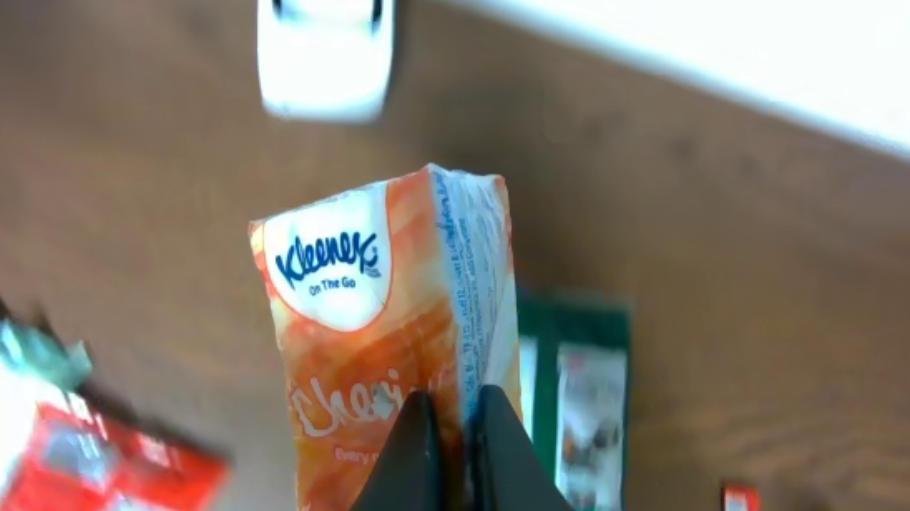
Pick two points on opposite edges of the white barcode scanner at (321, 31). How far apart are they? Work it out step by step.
Actual size ≈ 8.9 cm
Opposite edges: (258, 31), (394, 31)
Size in the image = 394 - 258 = 136 px
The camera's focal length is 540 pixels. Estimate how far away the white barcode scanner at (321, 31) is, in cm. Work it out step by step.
Depth = focal length · actual size / size in the image = 540 · 8.9 / 136 = 35.3 cm
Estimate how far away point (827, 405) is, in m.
0.469
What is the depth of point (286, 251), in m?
0.101
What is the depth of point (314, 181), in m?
0.398
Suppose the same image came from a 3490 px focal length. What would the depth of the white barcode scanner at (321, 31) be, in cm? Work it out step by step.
Depth = focal length · actual size / size in the image = 3490 · 8.9 / 136 = 228.4 cm
